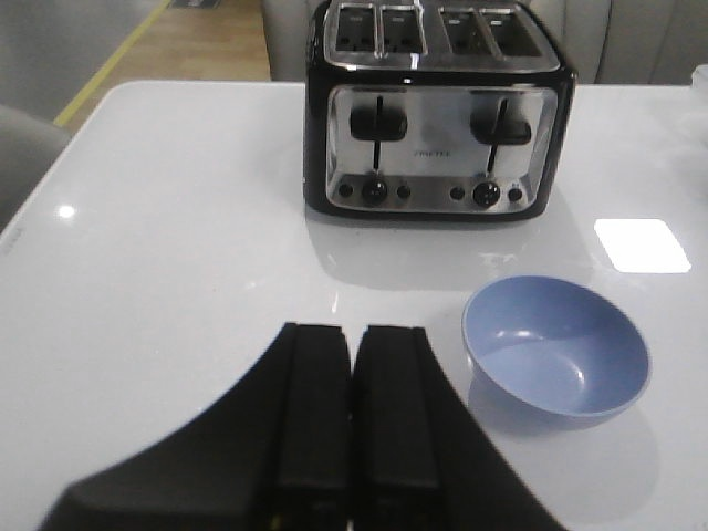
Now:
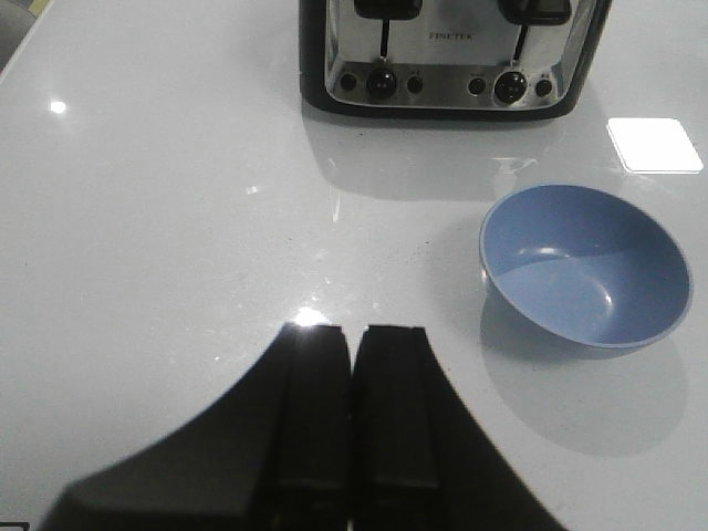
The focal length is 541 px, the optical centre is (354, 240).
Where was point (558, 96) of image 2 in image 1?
[528, 202]
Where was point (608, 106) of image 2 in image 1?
[576, 210]
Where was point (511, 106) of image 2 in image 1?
[488, 210]
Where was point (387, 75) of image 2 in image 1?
[379, 185]
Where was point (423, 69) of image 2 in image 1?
[410, 179]
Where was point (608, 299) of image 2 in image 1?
[581, 375]
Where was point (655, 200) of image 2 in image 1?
[621, 291]
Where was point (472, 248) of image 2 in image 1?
[458, 333]
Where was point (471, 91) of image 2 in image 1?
[453, 197]
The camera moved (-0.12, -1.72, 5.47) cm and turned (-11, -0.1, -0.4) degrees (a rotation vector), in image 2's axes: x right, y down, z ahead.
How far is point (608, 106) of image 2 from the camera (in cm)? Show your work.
Match in image 1: (576, 210)
Lens distortion: small
Corrected for the turn = (576, 210) rotated by (11, 0.1, 0.4) degrees = (584, 105)
Shift in x = 584 - 608 = -24 px
Pixels from centre = 584 - 354 = 230 px
Depth = (focal length * move right - pixels from centre * move ahead) / shift = (541 * (-0.12) - 230 * 5.47) / (-24) = (-64.92 - 1258.1) / (-24) = -1323.02 / (-24) = 55.1 cm
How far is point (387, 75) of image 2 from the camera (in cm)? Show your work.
Match in image 1: (379, 185)
Lens distortion: small
Corrected for the turn = (379, 185) rotated by (11, 0.1, 0.4) degrees = (382, 77)
Shift in x = 382 - 387 = -5 px, too small to triangulate
Estimated depth ~ 48.4 cm
